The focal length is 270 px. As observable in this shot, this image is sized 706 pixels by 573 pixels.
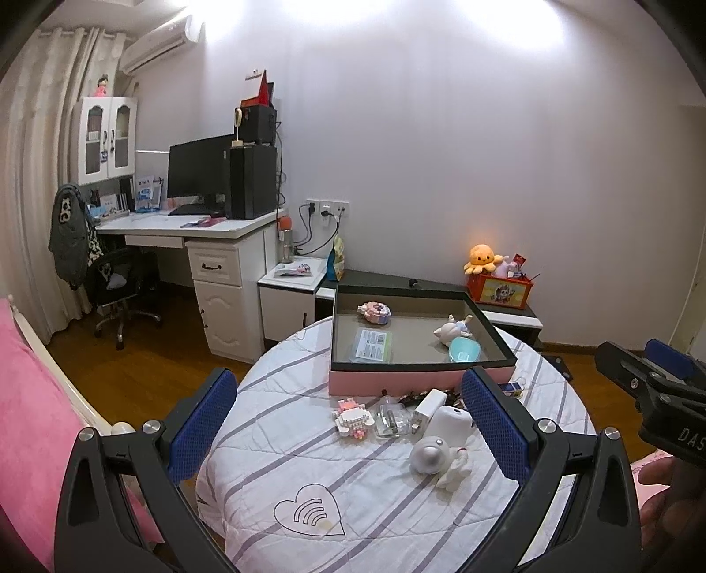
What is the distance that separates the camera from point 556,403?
0.315 metres

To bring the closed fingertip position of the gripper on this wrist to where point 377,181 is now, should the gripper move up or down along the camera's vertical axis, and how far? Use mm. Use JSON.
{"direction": "up", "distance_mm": 616}

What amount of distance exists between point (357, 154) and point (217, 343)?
1.271 m

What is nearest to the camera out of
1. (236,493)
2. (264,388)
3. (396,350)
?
(236,493)

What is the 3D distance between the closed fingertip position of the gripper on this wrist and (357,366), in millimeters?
216

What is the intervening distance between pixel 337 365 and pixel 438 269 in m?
1.300

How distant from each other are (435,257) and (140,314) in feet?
6.841

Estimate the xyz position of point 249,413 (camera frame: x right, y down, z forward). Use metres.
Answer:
(-0.123, 0.158, 0.307)

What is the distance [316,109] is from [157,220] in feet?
3.709

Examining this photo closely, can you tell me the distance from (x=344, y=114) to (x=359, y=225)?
0.636 m

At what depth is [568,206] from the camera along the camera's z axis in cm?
116.5

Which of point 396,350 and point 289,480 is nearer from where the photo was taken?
point 289,480

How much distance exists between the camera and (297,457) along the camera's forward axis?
0.258m

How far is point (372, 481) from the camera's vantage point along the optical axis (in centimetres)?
23.7

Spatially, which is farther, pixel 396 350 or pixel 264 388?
pixel 396 350

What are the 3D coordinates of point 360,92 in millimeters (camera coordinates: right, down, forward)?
(76, -1060, 1175)

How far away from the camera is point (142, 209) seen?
1.634m

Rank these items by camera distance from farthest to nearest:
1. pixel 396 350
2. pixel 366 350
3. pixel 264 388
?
pixel 396 350, pixel 366 350, pixel 264 388

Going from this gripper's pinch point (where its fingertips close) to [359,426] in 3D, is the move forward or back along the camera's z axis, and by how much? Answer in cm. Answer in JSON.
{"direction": "forward", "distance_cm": 15.8}

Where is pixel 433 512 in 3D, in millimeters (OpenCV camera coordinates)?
(88, 227, 197)

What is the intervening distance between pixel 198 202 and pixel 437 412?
1.793 metres

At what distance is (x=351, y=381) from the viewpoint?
345mm

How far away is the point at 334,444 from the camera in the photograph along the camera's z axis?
28.0cm

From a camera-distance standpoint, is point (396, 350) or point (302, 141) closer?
point (396, 350)

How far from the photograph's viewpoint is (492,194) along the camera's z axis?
126.7cm

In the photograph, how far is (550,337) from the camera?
151.2cm

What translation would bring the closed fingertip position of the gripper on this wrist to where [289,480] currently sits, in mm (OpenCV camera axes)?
(-60, 164, 99)
